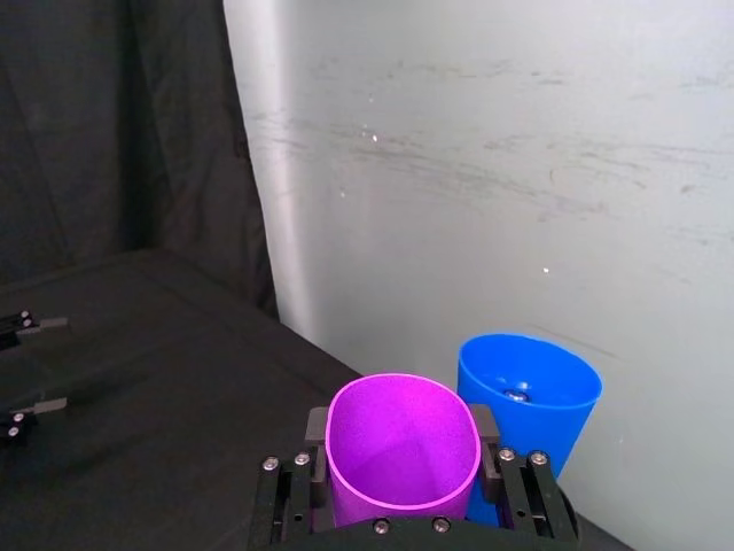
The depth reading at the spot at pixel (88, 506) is 343mm.
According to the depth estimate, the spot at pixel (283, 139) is 927mm from the camera.
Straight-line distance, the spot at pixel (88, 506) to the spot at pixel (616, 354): 590mm.
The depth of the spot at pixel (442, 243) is 724mm.
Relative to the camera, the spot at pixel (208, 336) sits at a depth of 554mm.
